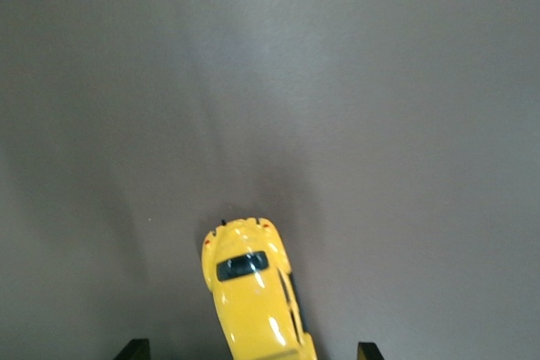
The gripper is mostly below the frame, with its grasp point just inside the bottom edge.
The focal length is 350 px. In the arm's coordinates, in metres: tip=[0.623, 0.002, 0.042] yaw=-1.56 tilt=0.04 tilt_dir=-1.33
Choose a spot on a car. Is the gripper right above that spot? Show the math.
Car: pixel (258, 312)
Going straight down, the gripper lands at: (256, 340)
Gap right in the image: about 0.001 m
Gap up in the image: about 0.014 m
Image right, in the arm's axes = (cos(yaw), sin(yaw)) = (cos(-1.56), sin(-1.56)) = (0.011, -1.000)
Image up, in the arm's axes = (-sin(yaw), cos(yaw)) = (1.000, 0.011)
Move = gap right * image right + gap up * image up = 0.001 * (0.011, -1.000) + 0.014 * (1.000, 0.011) = (0.014, -0.001) m
Target = tip + move = (0.623, 0.002) + (0.014, -0.001) = (0.637, 0.001) m
Length of the move = sqrt(0.014^2 + (-0.001)^2) = 0.014 m
Lined up (within 0.02 m)? 0.014 < 0.02, so yes
